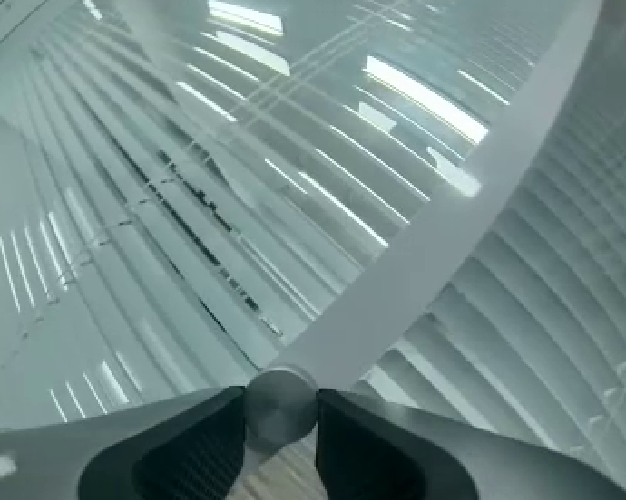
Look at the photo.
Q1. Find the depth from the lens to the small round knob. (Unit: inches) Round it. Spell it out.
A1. Four inches

